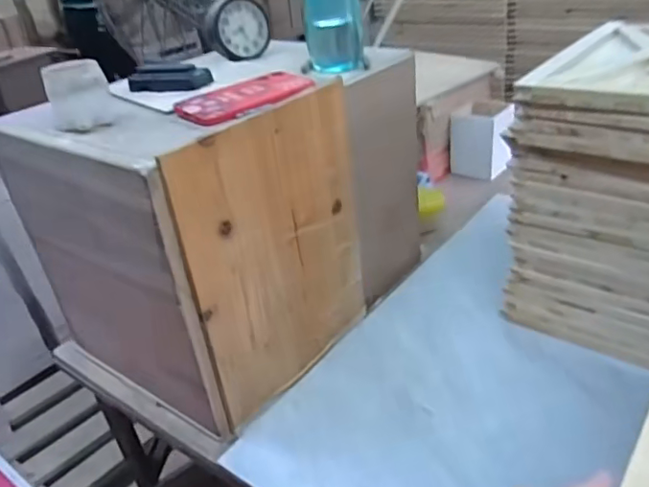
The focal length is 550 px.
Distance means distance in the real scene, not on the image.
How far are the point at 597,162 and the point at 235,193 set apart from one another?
41.7 cm

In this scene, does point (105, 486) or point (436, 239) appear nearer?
point (436, 239)

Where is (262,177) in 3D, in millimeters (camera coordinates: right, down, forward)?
(-70, -74, 626)

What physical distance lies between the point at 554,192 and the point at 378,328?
0.32 metres

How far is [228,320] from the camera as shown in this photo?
0.63 meters

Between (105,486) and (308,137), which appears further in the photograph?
(105,486)

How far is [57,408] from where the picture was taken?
5.404 feet

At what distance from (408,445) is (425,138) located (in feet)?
2.35

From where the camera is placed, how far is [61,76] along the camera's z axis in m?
0.61

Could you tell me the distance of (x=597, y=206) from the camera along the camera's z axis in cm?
64.7

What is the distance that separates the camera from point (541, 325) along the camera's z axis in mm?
772

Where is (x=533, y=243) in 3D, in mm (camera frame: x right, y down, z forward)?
(279, -1, 725)

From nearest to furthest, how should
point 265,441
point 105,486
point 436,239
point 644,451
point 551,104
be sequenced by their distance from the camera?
point 644,451 < point 551,104 < point 265,441 < point 436,239 < point 105,486

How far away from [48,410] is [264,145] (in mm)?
1395

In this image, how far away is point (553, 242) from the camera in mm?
707

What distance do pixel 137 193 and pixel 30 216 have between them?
10.82 inches

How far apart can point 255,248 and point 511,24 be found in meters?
1.39

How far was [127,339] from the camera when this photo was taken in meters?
0.75

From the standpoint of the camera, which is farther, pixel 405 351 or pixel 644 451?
pixel 405 351

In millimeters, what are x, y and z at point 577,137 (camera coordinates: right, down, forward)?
(289, -121, 615)

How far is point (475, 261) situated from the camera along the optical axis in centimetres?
93.5

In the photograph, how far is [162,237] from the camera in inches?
21.82

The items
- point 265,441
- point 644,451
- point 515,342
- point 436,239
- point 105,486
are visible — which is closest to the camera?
point 644,451
